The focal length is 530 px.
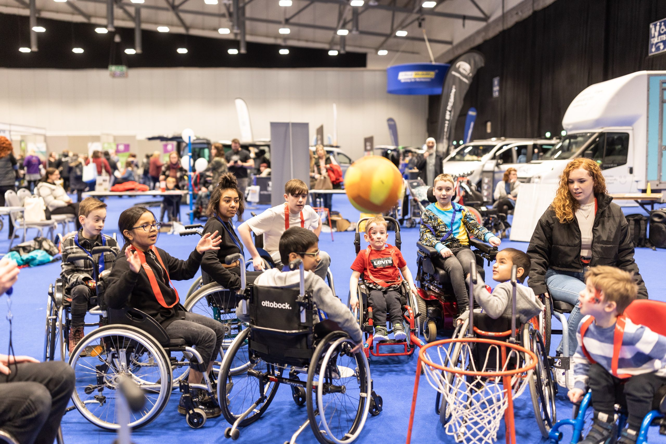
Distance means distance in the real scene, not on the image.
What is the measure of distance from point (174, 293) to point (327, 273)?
1.45m

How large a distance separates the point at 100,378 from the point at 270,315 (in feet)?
4.19

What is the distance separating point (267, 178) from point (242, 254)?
36.3 feet

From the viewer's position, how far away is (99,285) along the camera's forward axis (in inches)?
117

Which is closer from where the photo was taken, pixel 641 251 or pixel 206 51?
pixel 641 251

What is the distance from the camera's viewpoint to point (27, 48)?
2456 cm

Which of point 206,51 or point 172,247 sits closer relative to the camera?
point 172,247

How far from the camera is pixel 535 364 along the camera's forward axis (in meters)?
2.26

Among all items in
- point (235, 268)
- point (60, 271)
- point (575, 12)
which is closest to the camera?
point (235, 268)

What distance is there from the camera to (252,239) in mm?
4746

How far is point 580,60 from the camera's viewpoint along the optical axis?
15039mm

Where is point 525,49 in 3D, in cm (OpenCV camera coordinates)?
(643, -575, 1769)

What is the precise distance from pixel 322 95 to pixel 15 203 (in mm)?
20128

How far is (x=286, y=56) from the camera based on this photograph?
2623 centimetres

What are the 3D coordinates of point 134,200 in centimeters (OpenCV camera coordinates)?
(-682, -73, 1827)

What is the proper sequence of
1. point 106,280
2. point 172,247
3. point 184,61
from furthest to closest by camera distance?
point 184,61 → point 172,247 → point 106,280

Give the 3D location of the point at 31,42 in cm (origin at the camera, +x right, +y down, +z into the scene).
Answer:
(-1374, -818, 2417)

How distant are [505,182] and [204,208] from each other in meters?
6.27

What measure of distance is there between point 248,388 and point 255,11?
23513 millimetres

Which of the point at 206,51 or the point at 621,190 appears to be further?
the point at 206,51

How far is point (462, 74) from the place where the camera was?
1553 cm

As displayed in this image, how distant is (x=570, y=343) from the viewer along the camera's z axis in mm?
3068

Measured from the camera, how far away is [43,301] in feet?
18.1
